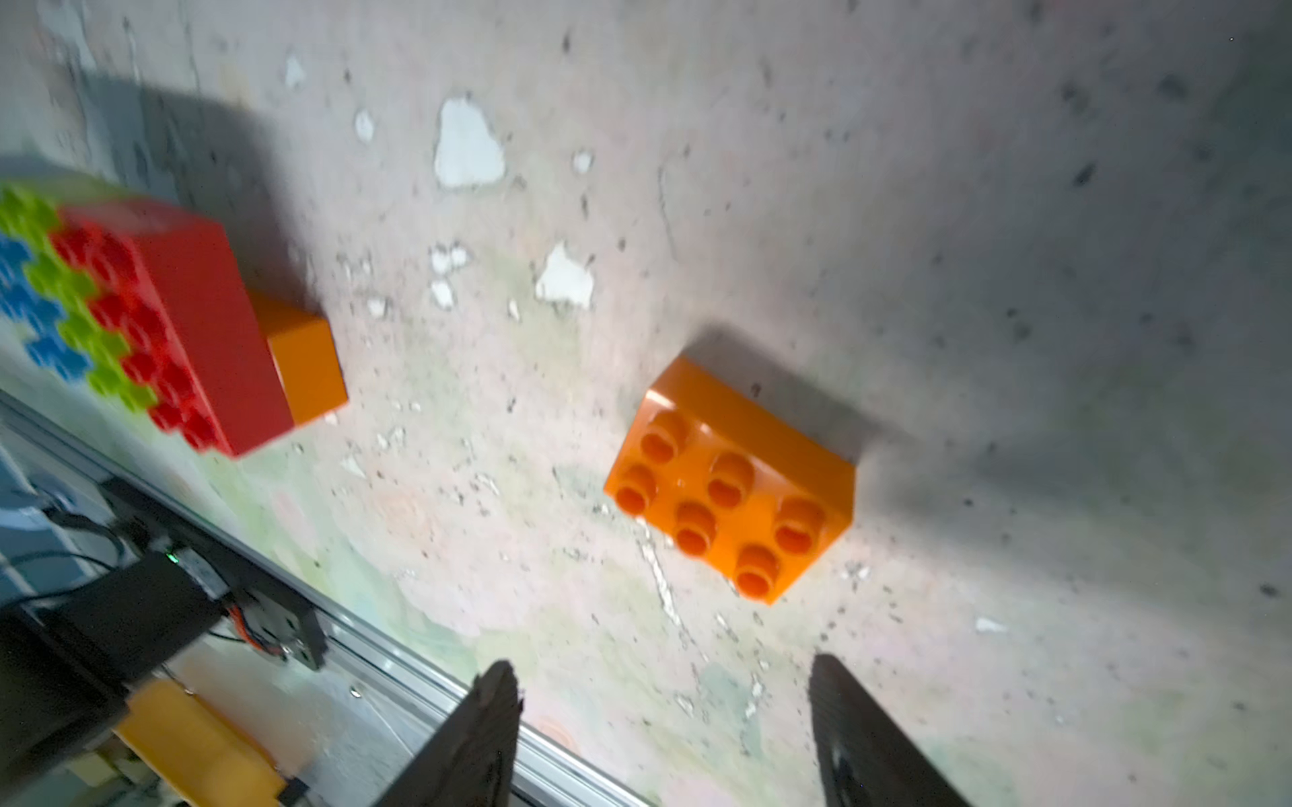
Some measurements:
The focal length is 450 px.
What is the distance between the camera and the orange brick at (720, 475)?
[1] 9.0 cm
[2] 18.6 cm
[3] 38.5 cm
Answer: [1] 9.0 cm
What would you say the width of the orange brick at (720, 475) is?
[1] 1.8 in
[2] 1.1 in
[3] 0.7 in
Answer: [1] 1.8 in
